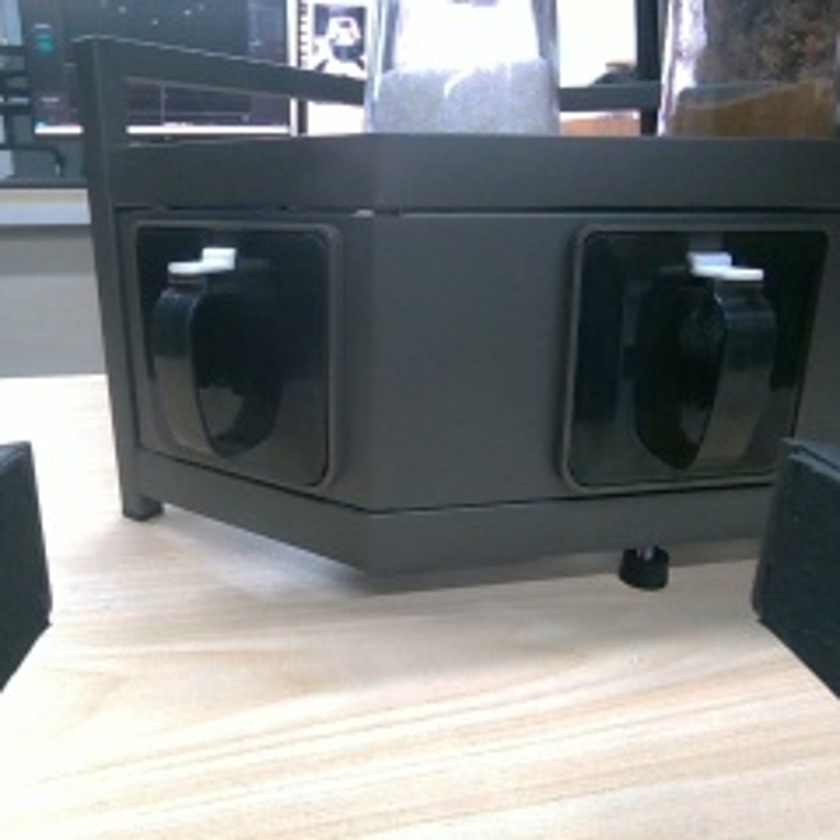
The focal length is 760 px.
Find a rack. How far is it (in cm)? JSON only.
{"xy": [460, 351], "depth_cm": 17.9}
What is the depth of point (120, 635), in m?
0.184
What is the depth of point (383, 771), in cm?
14.1
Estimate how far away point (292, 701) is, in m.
0.160
